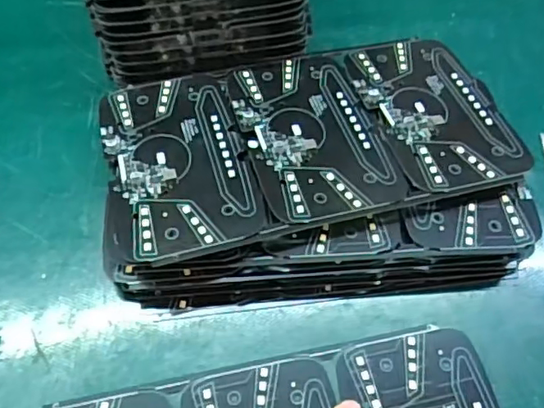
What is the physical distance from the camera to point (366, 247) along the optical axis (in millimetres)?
296

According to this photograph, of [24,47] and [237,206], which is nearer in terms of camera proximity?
[237,206]

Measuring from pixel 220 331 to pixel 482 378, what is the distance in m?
0.139

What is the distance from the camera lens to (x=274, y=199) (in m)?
0.299

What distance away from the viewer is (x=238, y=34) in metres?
0.357

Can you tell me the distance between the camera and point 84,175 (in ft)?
1.133

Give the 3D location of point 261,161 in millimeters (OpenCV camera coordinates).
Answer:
(-6, -24, 316)

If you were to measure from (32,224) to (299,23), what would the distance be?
0.668 feet

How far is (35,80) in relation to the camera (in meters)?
0.382

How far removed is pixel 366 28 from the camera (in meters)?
0.410

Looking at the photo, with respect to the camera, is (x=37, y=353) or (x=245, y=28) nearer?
(x=37, y=353)

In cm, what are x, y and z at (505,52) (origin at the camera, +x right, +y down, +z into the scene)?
(16.9, -11.0, 40.6)

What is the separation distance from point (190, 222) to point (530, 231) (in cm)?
18.4

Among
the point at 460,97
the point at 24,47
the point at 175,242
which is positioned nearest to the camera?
the point at 175,242

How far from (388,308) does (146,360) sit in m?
0.132

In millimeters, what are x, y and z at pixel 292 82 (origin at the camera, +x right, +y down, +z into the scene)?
(13, -78, 359)

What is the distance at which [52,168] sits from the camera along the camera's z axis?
0.347 metres

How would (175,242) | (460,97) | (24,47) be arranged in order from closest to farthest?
(175,242) → (460,97) → (24,47)

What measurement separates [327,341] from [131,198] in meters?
0.129

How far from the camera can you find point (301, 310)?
308mm

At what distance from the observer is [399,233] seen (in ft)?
0.994

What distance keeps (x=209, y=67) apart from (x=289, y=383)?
208 millimetres

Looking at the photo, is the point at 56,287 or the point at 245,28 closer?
the point at 56,287
